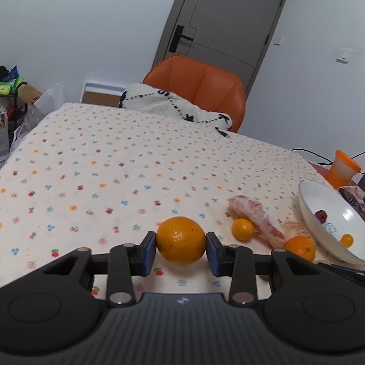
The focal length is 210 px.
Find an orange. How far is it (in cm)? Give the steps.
Pixel: (181, 240)
Edges: (181, 216), (181, 265)
Span in the image = 265 - 216 = 49 px
Physical span: about 3.5 cm
Distance from the camera = focal length * physical span / span in the image = 210 * 3.5 / 49 = 15.0 cm
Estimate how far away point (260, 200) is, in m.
0.31
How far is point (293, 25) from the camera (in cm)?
110.7
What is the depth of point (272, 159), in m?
0.48
